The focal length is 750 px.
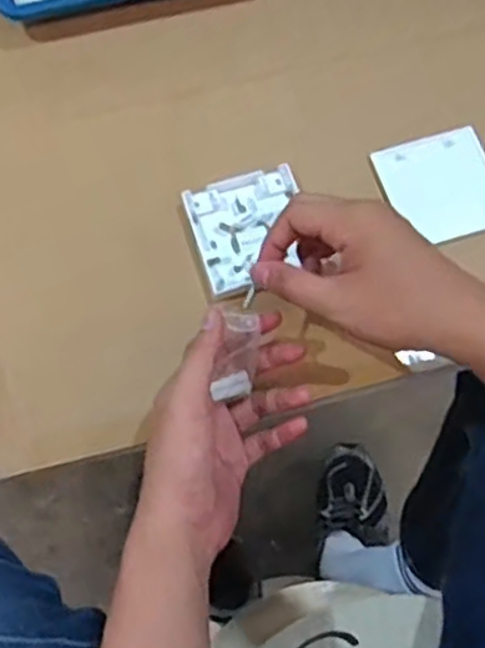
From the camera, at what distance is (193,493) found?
1.431 ft

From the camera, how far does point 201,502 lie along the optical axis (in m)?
0.443

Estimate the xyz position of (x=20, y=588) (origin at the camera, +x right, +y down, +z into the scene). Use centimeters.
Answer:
(-13.4, 16.0, 44.3)

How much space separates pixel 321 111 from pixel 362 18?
0.244 feet

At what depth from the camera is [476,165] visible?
59.1 centimetres

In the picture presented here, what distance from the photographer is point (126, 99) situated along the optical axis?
2.013 ft

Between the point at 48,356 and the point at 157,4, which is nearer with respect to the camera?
the point at 48,356

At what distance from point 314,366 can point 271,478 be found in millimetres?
676

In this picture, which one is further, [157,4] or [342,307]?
[157,4]

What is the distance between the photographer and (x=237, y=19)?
23.68 inches

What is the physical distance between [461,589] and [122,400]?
0.910 feet

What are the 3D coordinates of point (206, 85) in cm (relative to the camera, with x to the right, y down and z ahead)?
(-3.0, -19.4, 60.9)

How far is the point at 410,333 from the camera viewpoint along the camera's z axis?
44.5cm

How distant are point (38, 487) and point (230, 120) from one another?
775 millimetres

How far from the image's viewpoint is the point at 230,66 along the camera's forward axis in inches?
23.85

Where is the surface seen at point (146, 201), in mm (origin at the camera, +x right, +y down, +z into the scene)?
(-80, -101, 616)

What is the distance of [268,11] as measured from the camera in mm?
594

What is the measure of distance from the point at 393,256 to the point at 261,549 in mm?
818

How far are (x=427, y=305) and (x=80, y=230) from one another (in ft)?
0.975

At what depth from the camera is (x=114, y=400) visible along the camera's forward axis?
0.566 meters

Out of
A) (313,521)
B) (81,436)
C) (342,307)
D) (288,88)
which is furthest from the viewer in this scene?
(313,521)

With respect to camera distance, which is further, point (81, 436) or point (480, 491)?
point (480, 491)

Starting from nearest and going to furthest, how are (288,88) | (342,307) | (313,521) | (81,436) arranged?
(342,307)
(81,436)
(288,88)
(313,521)
